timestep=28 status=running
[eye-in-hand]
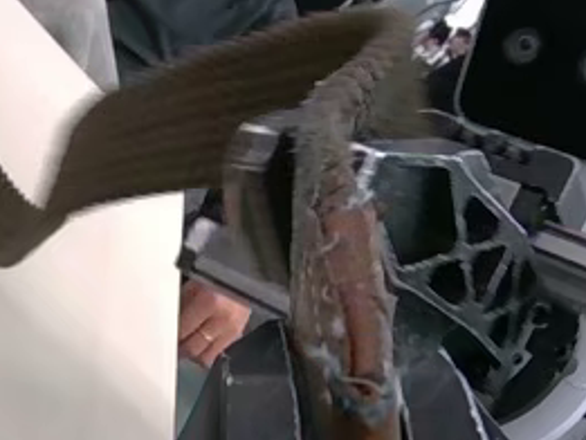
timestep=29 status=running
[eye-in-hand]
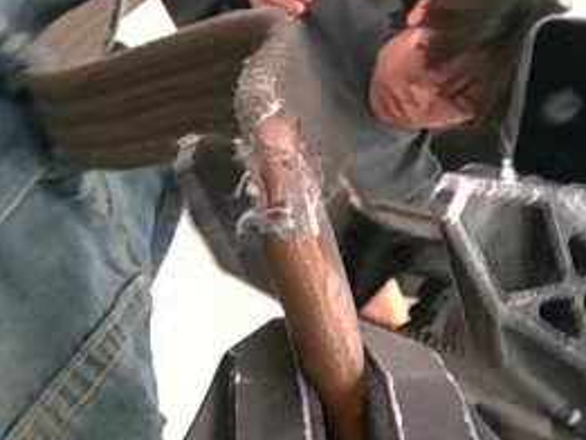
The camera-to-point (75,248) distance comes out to 26.9 cm.
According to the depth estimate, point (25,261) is 24.7 cm from the camera.
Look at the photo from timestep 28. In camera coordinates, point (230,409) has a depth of 7.2 cm.
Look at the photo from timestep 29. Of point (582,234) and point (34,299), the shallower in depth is point (582,234).
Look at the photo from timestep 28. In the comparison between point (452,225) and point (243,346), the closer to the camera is point (243,346).
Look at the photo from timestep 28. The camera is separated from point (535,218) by 17.1 cm.
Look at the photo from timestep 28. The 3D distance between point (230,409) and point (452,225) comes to 7.7 cm.
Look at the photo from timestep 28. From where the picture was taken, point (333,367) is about 6.7 cm away.
